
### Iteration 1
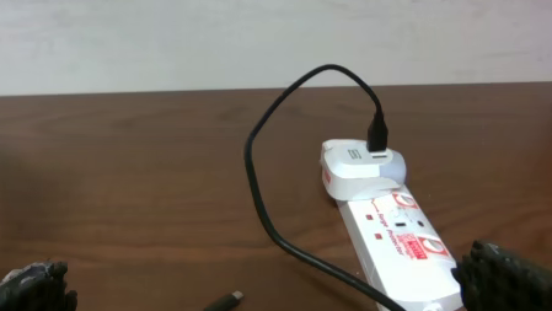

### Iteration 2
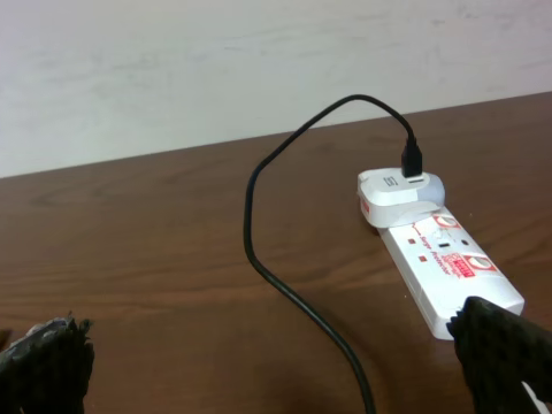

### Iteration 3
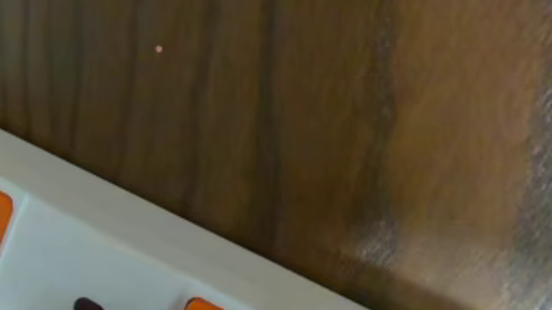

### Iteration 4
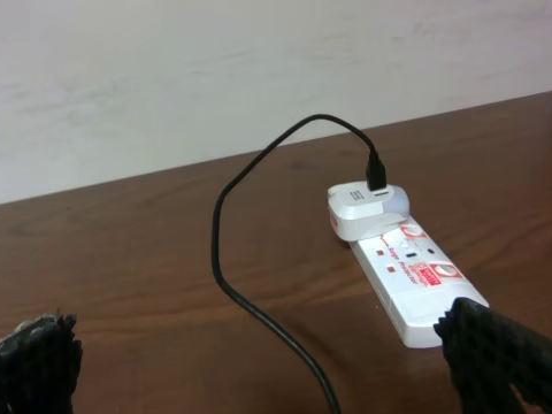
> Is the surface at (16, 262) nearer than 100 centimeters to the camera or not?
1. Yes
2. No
1.
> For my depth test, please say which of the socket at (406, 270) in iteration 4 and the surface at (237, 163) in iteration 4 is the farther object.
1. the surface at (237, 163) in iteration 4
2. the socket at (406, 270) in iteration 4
1.
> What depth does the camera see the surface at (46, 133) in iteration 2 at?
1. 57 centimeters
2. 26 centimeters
1.
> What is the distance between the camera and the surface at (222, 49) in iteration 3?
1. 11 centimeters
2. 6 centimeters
1.
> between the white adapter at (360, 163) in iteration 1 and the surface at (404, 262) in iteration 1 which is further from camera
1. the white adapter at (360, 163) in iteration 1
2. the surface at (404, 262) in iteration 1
1.
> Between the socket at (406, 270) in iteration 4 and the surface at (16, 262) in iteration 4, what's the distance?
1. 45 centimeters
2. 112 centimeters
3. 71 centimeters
1.
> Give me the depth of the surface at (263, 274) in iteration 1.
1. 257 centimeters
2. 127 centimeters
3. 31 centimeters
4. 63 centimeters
3.
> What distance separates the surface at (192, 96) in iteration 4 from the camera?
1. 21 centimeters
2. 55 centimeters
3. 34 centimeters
2.
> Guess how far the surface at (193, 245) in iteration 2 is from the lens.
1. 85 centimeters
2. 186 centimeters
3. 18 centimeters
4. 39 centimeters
4.
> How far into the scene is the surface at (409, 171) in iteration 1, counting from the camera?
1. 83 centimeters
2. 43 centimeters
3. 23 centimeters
2.
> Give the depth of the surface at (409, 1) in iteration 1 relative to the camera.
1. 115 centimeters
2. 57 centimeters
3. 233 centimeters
2.
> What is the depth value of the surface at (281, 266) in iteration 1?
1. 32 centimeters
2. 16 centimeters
1.
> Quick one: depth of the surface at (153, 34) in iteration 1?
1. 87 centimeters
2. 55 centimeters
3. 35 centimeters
2.
